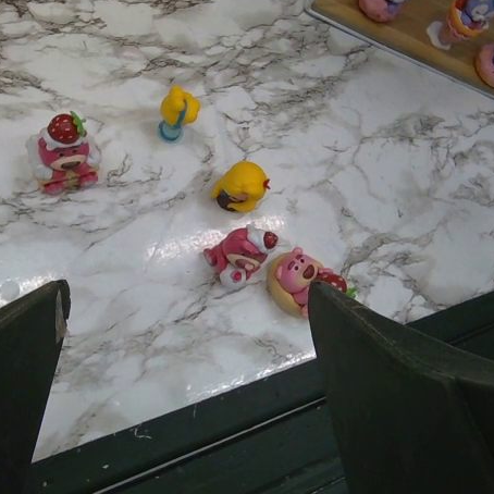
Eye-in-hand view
The estimate for the length of the strawberry hat is 3.0 cm.
The physical width of the strawberry hat comes out to 2.1 cm.
The segment joining the plastic toys at (243,185) and the strawberry hat at (64,128) has a length of 14.2 cm.
Edge to edge, the plastic toys span 3.6 cm.
In camera coordinates, the plastic toys have a depth of 34.5 cm.
